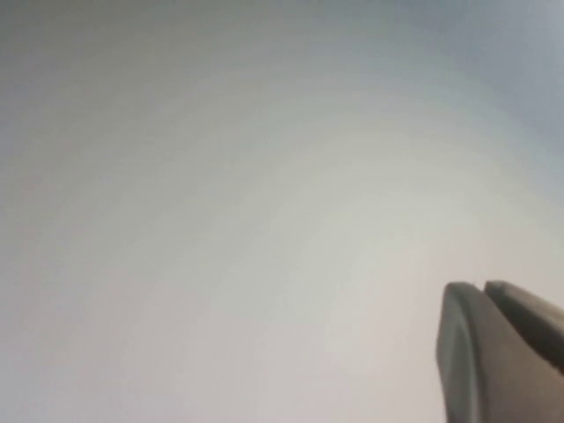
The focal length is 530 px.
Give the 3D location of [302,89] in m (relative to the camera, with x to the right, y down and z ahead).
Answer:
(0.023, -0.106, 0.442)

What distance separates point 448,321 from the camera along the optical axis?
103mm

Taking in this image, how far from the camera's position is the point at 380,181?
1.453 feet

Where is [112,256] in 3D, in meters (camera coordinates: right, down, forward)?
(-0.114, 0.027, 0.374)

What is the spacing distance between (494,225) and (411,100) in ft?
0.425

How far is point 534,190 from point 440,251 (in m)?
0.113

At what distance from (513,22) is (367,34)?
15.5 cm

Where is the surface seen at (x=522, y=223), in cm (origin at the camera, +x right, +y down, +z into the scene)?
(21.5, 0.5, 46.8)

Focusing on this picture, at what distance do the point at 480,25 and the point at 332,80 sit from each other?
165mm

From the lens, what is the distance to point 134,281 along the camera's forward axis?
37.4cm

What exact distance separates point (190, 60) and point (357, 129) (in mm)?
146

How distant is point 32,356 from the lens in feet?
1.143

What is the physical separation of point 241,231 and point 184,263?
4.9 centimetres

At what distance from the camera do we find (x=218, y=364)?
0.378 meters

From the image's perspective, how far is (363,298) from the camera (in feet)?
1.369

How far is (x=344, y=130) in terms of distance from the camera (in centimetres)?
44.4

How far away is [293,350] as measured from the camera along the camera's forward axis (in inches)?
15.51

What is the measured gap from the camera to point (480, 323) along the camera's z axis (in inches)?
3.77
